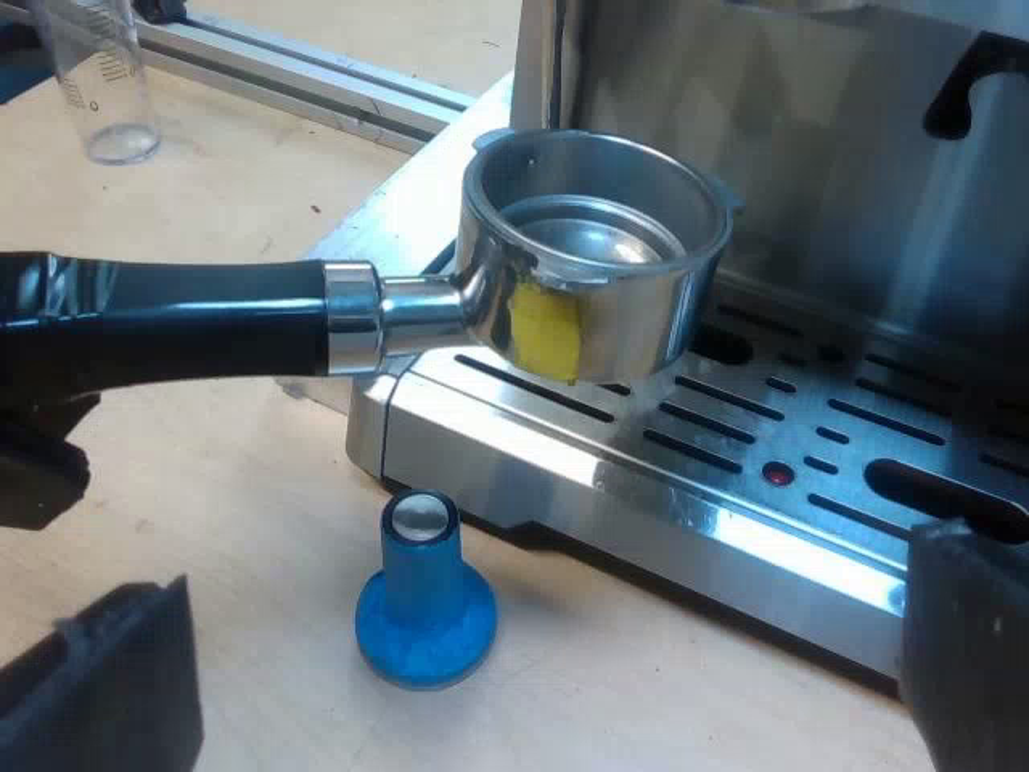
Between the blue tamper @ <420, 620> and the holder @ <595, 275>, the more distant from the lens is the blue tamper.
